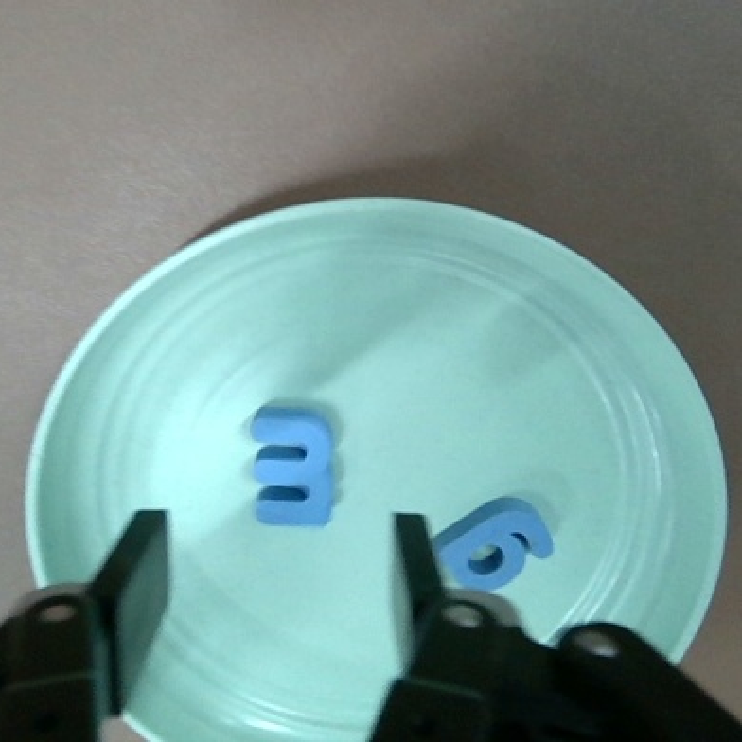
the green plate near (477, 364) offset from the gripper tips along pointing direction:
5.6 cm.
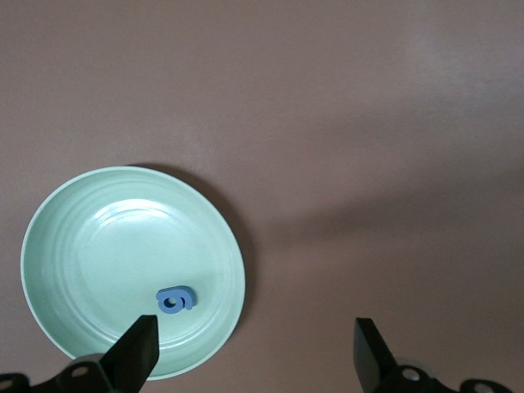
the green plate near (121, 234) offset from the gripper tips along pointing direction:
14.6 cm.
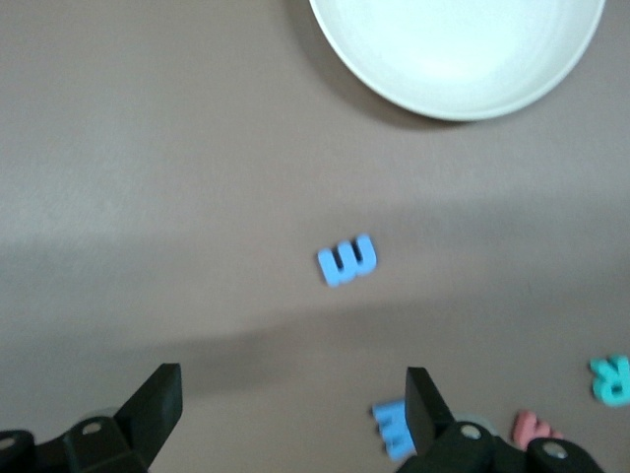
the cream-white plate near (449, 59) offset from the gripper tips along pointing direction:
11.1 cm.
